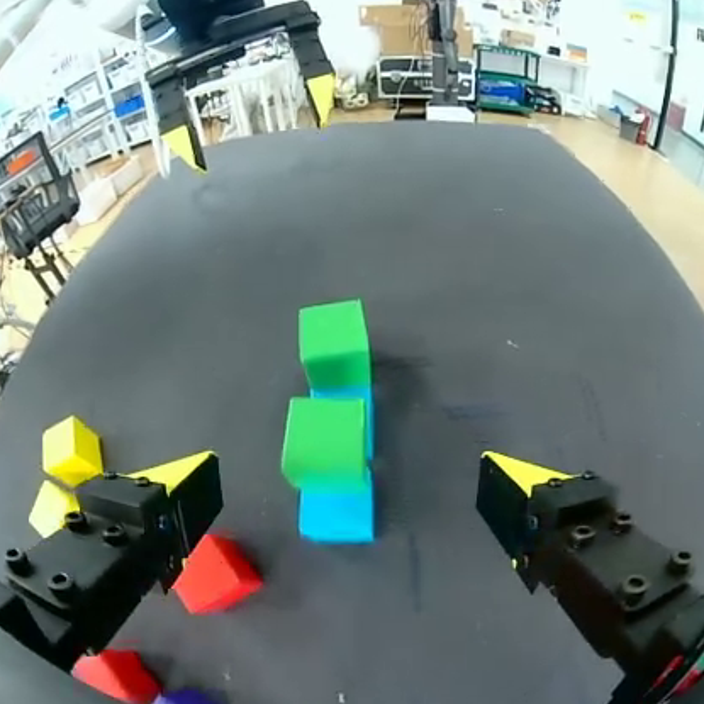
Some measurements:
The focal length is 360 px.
The true width of the green cube at (335, 343) is 3 cm.
Between the blue cube at (329, 514) and the yellow cube at (70, 445), the one that comes first in depth is the blue cube.
Between the blue cube at (329, 514) and the yellow cube at (70, 445), the distance is 16 cm.
From where the picture was taken, the green cube at (335, 343) is about 15 cm away.
